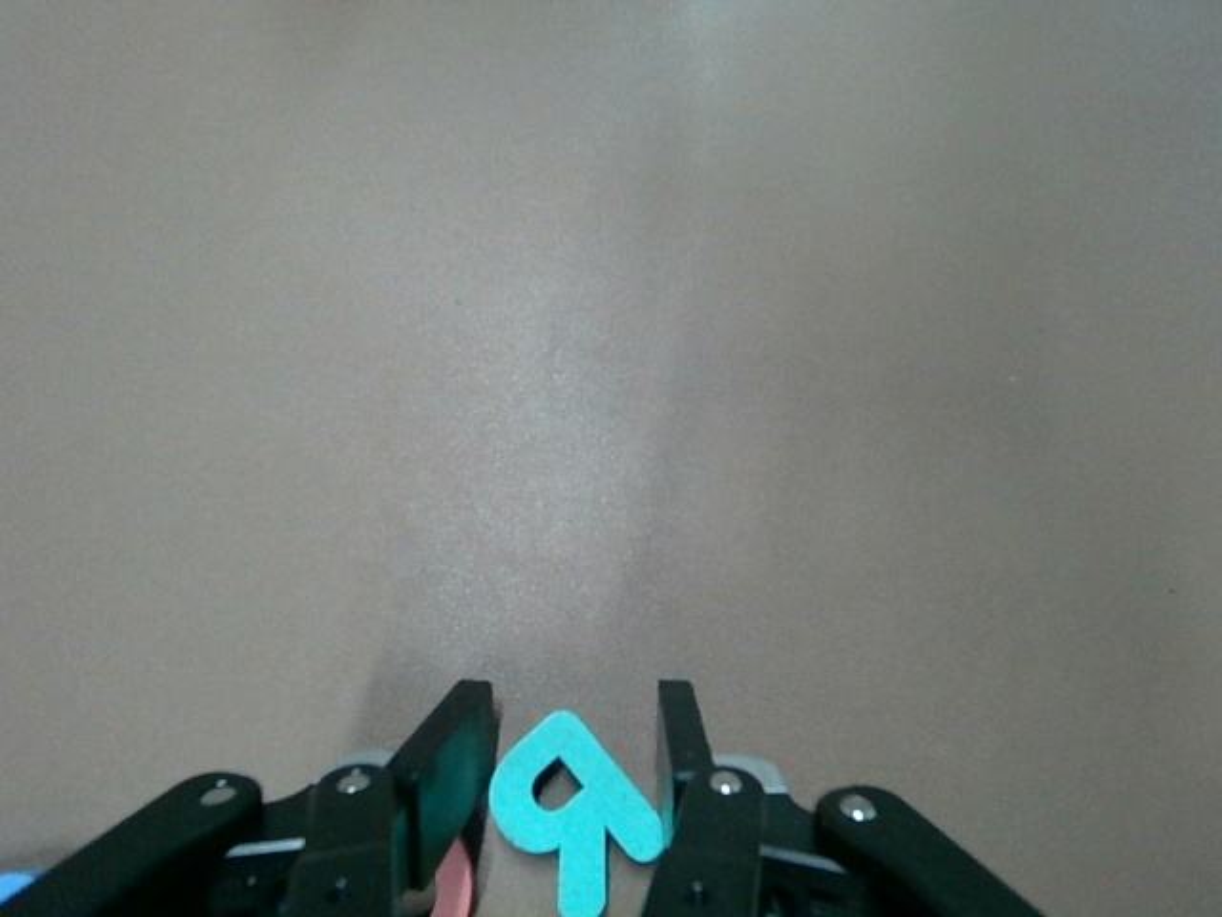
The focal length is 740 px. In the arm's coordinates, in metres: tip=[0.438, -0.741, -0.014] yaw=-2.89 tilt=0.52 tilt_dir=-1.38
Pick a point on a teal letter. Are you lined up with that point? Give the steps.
Teal letter: pixel (573, 812)
Spot straight below the gripper: (570, 746)
Offset right in the image ≈ 0.002 m
Offset up in the image ≈ -0.014 m
Image right, in the arm's axes = (cos(yaw), sin(yaw)) = (cos(-2.89), sin(-2.89)) = (-0.969, -0.249)
Image up, in the arm's axes = (-sin(yaw), cos(yaw)) = (0.249, -0.969)
Move = offset right × image right + offset up × image up = 0.002 × (-0.969, -0.249) + (-0.014) × (0.249, -0.969) = (-0.005, 0.013) m
Target = tip + move = (0.438, -0.741) + (-0.005, 0.013) = (0.433, -0.728) m
Length of the move = √((-0.005)² + 0.013²) = 0.014 m
Lined up (within 0.02 m)? 0.014 < 0.02, so yes
